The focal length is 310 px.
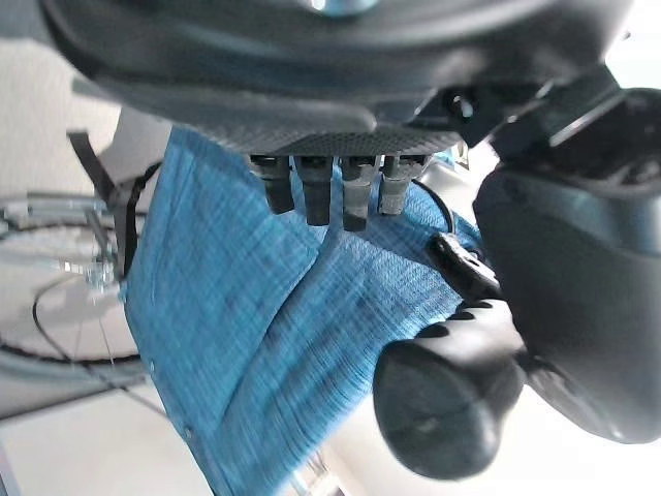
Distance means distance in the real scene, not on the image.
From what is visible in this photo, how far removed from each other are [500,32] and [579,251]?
43mm

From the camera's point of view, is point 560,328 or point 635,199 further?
point 560,328

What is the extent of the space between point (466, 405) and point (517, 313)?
0.097 feet

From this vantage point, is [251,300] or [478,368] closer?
[478,368]

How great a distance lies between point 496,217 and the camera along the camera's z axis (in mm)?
73

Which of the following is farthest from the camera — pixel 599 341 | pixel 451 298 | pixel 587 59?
pixel 451 298

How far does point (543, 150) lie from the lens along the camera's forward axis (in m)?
0.062

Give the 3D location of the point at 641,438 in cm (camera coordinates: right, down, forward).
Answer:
(7.1, 4.3, 7.4)

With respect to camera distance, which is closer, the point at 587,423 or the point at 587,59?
the point at 587,59

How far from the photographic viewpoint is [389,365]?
0.087 m

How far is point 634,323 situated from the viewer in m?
0.061

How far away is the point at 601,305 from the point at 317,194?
10.9 cm

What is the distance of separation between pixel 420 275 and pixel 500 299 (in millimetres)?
49

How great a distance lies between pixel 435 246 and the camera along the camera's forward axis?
6.51 inches

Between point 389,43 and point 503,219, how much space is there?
0.046m

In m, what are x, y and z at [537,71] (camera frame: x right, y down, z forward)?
(0.031, -0.031, 0.051)

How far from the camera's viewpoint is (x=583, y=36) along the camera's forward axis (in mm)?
45

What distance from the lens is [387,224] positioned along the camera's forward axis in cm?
18.1

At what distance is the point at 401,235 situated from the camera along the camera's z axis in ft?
0.582

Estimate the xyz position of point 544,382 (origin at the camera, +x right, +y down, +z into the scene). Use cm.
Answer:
(5.6, 3.4, 8.8)

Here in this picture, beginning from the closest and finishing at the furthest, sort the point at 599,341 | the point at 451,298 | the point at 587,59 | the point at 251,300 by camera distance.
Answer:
the point at 587,59
the point at 599,341
the point at 451,298
the point at 251,300

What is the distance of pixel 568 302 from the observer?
7.0cm

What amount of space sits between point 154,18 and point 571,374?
0.371 feet
